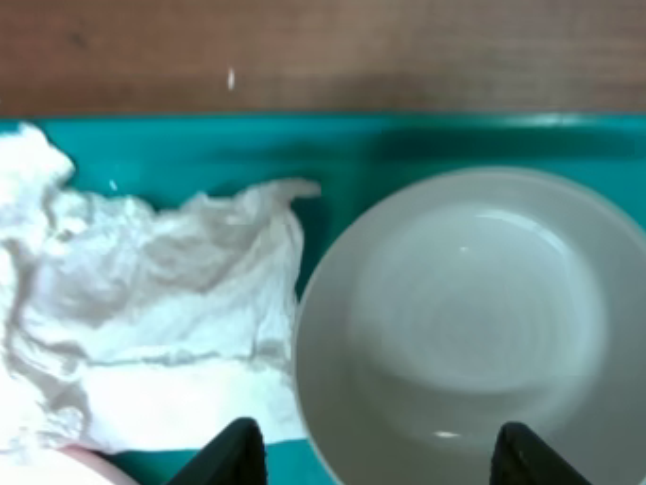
<question>hand right of the white napkin at (85, 319)?</question>
<answer>yep</answer>
<question>Which way do we move the white bowl at (492, 316) to line it up with the gripper, right or left in the photo?</question>
<answer>left</answer>
